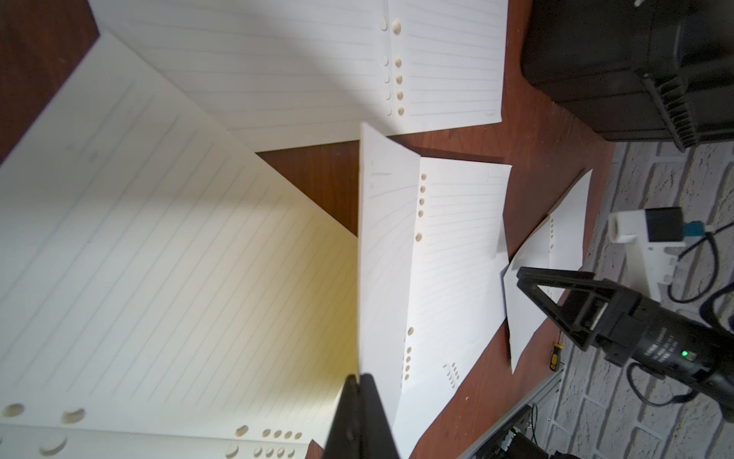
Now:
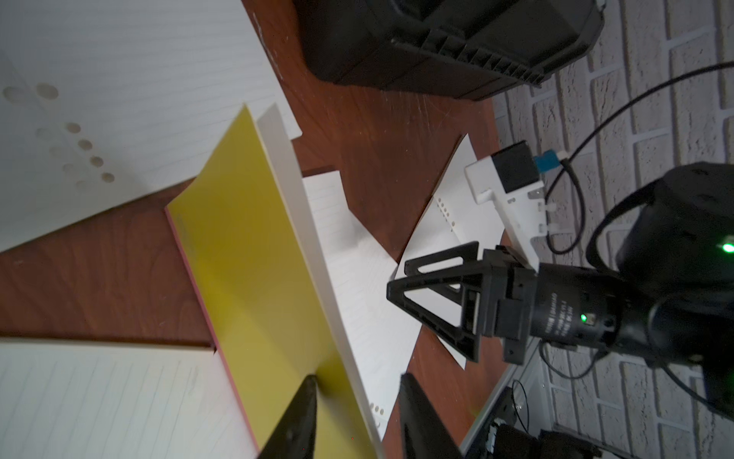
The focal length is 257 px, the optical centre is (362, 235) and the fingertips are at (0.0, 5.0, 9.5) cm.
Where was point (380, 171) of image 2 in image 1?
[527, 177]
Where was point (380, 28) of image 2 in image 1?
[643, 59]
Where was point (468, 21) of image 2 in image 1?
[696, 81]
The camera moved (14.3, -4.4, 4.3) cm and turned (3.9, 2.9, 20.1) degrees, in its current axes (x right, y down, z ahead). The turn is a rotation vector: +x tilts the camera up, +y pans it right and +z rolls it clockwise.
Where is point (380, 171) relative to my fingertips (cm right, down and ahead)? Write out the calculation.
Match in image 1: (527, 177)
Lens distortion: small
Without the rotation = (527, 177) rotated by (-3.9, -2.9, -20.1) degrees = (481, 148)
Shift in x = 481 - 380 = 101 px
Pixels from centre = 481 - 362 = 119 px
Depth = (focal length * move right - pixels from centre * move ahead) / shift = (257 * 14.3 - 119 * 4.3) / 101 = (3675.1 - 511.7) / 101 = 3163.4 / 101 = 31.3 cm
Right of the camera: about 2.3 cm
Down from the camera: about -7.2 cm
Offset = (right, down, depth) - fingertips = (2.3, -7.2, 31.3) - (0.0, 5.0, 9.5) = (2.3, -12.2, 21.8) cm
Between the fingers? no
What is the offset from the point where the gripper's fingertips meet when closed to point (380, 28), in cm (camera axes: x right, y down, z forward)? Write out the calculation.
Match in image 1: (643, 59)
Lens distortion: small
Without the rotation = (643, 59) rotated by (-3.9, -2.9, -20.1) degrees = (537, 16)
Shift in x = 537 - 380 = 157 px
Pixels from centre = 537 - 362 = 175 px
Depth = (focal length * move right - pixels from centre * move ahead) / shift = (257 * 14.3 - 175 * 4.3) / 157 = (3675.1 - 752.5) / 157 = 2922.6 / 157 = 18.6 cm
Right of the camera: about 1.4 cm
Down from the camera: about -14.0 cm
Offset = (right, down, depth) - fingertips = (1.4, -14.0, 18.6) - (0.0, 5.0, 9.5) = (1.4, -19.0, 9.1) cm
Between the fingers? no
